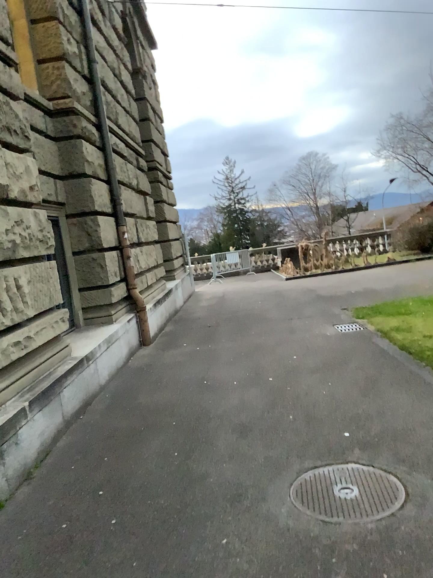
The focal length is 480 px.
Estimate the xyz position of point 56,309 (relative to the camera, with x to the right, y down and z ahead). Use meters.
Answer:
(-1.58, 0.26, 4.76)

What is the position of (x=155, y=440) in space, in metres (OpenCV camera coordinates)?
(-0.47, 1.25, 3.80)

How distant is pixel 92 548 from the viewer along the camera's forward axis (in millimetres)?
2484

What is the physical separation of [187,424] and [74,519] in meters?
1.43

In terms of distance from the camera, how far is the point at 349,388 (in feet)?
14.8

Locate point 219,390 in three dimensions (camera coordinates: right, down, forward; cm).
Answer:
(3, 110, 492)

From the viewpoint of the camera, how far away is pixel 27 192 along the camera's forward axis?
438 centimetres

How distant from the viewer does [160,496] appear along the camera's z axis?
2936 mm

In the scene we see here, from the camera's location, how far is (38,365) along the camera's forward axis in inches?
163

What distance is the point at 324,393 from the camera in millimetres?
4465

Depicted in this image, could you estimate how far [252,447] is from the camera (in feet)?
11.5

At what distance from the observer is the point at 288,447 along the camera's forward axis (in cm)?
345

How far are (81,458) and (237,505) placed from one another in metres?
1.40

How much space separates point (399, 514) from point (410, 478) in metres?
0.39

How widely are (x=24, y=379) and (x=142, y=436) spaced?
1.05 metres

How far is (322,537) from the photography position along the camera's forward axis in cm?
238
